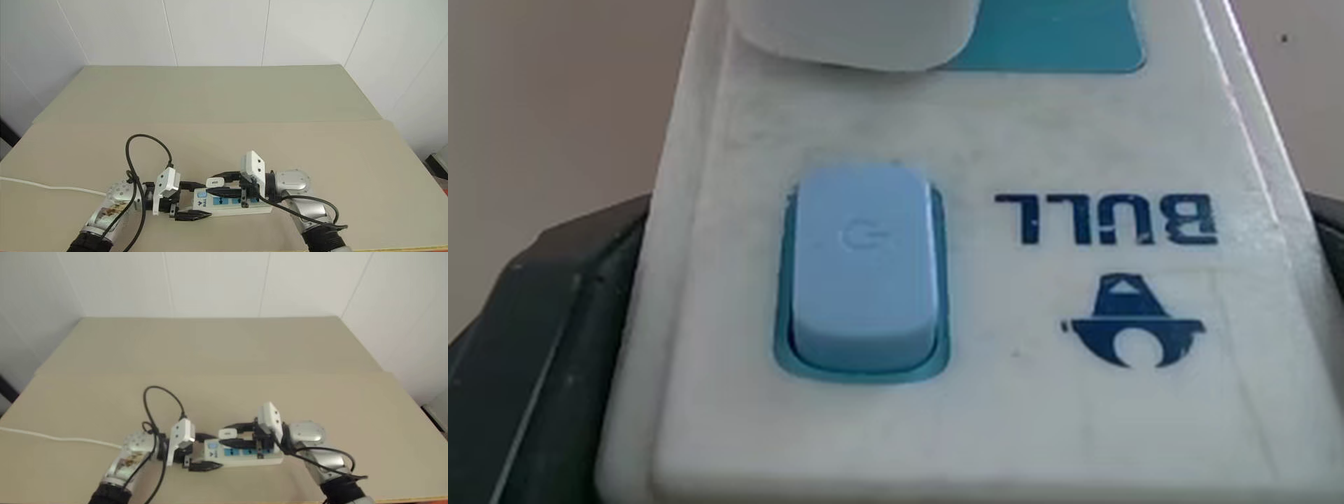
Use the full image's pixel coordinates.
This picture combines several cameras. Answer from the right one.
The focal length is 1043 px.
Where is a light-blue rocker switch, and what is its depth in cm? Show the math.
Location: (866, 273)
Edges: (782, 271), (944, 271)
Apparent size = 944 - 782 = 162 px
True size ≈ 1.2 cm
Depth = focal length * true size / apparent size = 1043 * 1.2 / 162 = 7.7 cm
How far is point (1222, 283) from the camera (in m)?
0.084
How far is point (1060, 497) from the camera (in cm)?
7.2
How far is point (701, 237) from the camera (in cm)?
8.7
